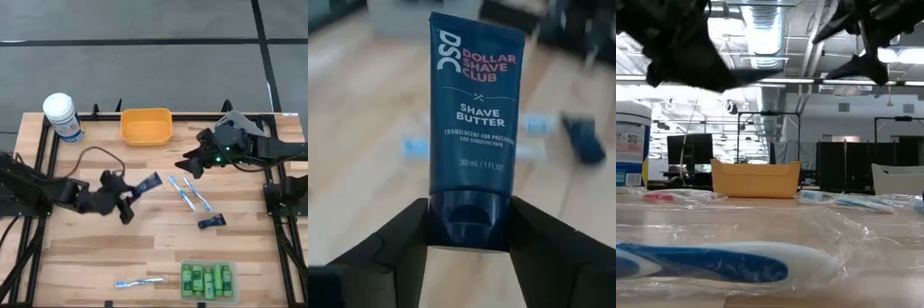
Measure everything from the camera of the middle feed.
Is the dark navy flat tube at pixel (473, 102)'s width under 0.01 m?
no
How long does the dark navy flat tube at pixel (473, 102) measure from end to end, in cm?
I'd say 7.7 cm.
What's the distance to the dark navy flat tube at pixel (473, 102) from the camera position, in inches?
That's 3.8 in.
